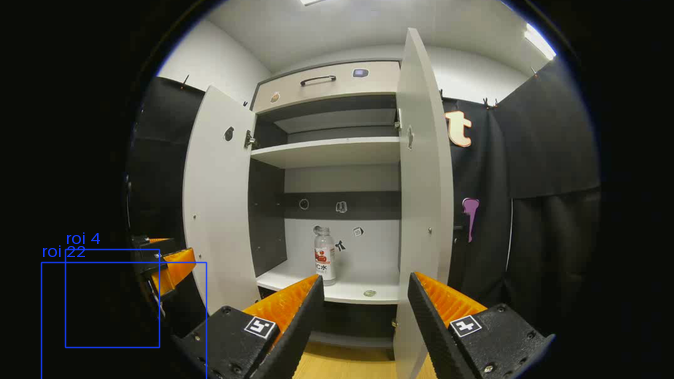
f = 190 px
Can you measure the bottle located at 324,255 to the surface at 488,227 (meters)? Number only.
0.897
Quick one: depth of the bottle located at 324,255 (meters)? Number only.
0.518
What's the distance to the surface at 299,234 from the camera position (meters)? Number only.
0.736
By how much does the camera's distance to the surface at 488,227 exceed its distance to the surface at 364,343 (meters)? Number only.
0.401
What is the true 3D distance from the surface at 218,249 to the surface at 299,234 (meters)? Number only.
0.389
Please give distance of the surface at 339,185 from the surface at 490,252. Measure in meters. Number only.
0.936
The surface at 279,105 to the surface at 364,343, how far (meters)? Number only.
0.849
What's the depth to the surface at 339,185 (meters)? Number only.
0.713
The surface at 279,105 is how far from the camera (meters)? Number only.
0.506
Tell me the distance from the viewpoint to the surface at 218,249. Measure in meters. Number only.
0.382
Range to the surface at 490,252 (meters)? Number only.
0.737
